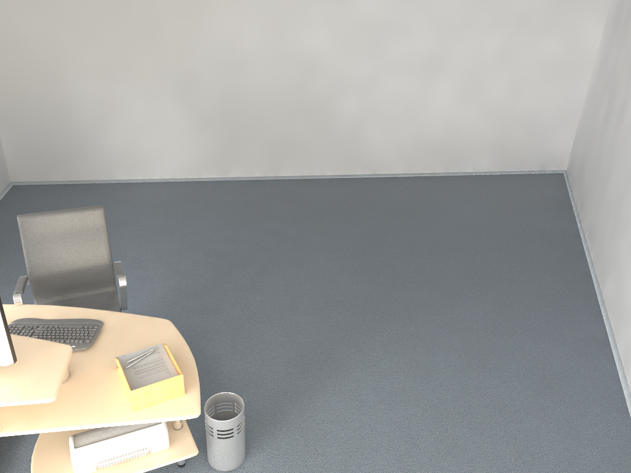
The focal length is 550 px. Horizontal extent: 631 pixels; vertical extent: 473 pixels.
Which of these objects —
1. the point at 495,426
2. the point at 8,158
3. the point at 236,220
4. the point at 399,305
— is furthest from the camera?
the point at 8,158

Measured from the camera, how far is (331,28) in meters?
6.07

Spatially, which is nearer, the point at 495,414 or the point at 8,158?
the point at 495,414

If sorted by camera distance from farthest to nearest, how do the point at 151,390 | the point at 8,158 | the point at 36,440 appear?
1. the point at 8,158
2. the point at 36,440
3. the point at 151,390

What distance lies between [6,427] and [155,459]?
2.35 ft

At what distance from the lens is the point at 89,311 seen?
9.63 ft

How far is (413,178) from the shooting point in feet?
22.9

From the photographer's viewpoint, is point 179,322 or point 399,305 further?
point 399,305

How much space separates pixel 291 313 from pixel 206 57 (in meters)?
3.27

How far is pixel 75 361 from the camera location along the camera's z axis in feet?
8.47

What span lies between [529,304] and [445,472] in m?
1.98

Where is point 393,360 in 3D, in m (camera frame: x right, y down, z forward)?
(0.54, 0.86, 3.80)

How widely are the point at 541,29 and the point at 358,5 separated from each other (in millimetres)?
2256

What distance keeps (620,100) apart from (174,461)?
197 inches

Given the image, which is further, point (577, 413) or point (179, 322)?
point (179, 322)

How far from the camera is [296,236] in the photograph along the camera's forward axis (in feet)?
17.8

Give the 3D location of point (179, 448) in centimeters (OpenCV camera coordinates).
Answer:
(-67, 105, 271)

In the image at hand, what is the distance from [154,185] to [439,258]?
3.42 meters

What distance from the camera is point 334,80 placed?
6344 mm

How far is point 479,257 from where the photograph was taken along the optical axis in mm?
5191

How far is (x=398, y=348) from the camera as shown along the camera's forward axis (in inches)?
154

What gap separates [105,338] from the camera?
9.00 ft

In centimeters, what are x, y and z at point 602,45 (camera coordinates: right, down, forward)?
(341, -227, 650)
